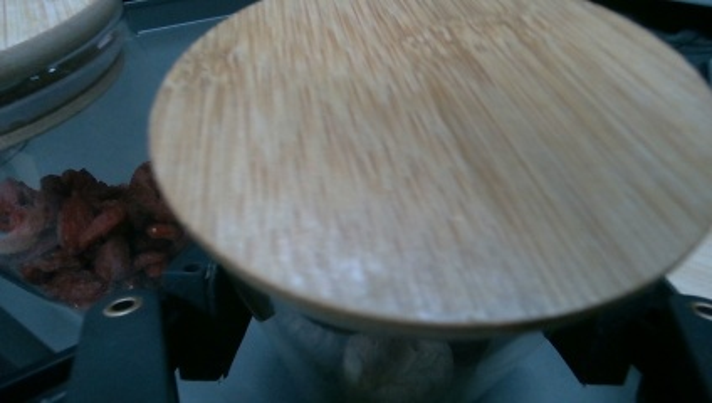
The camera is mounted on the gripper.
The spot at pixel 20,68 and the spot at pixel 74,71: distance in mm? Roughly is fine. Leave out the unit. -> 9
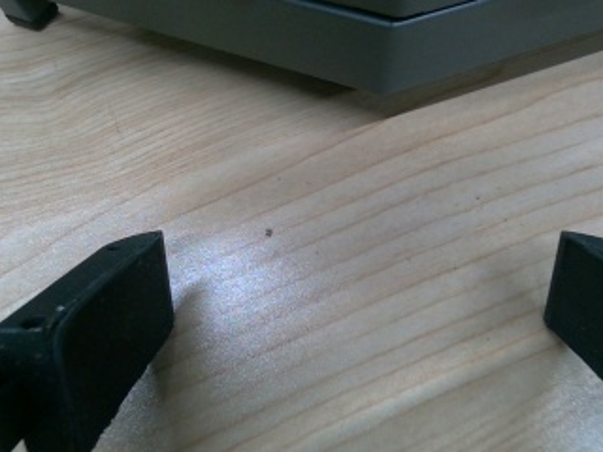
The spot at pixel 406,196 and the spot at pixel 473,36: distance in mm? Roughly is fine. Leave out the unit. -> 61
